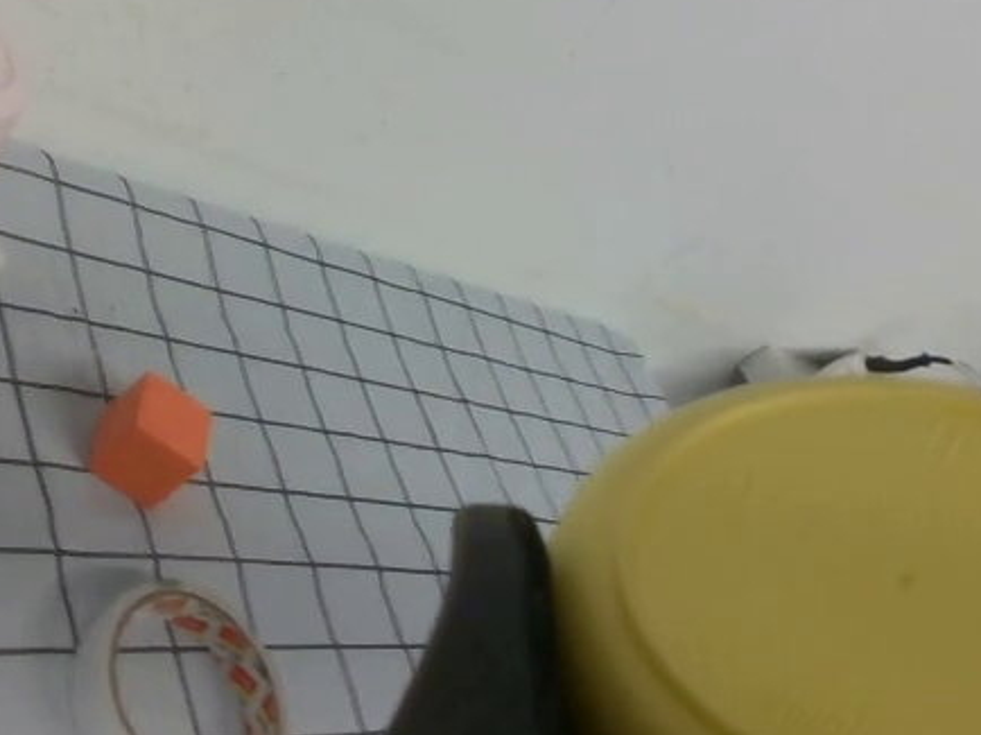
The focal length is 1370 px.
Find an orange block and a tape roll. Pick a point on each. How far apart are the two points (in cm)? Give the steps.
Orange block: at (150, 442), depth ≈ 56.3 cm
Tape roll: at (191, 611), depth ≈ 55.5 cm
Gap in the image plane ≈ 7.0 cm
Depth gap = 56.3 − 55.5 = 0.8 cm
Total distance = √(gap in the image plane² + depth gap²) = √(7.0² + 0.8²) = 7.0 cm
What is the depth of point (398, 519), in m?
0.713
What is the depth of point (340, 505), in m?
0.683
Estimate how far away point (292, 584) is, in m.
0.621
